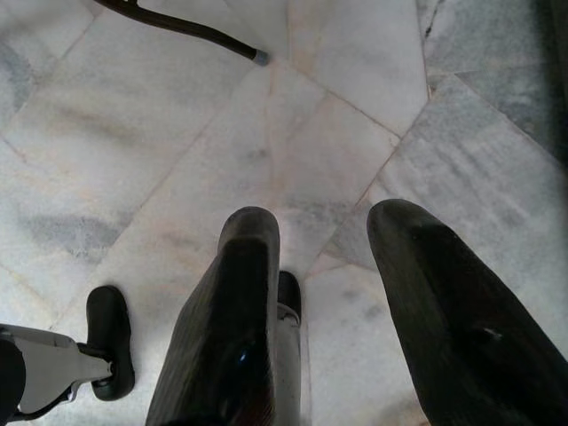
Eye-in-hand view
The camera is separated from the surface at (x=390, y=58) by 68.5cm.
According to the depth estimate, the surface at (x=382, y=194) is 65.9cm from the camera.
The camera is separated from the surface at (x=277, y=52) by 69.0cm.
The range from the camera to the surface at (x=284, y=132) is 67.3cm.
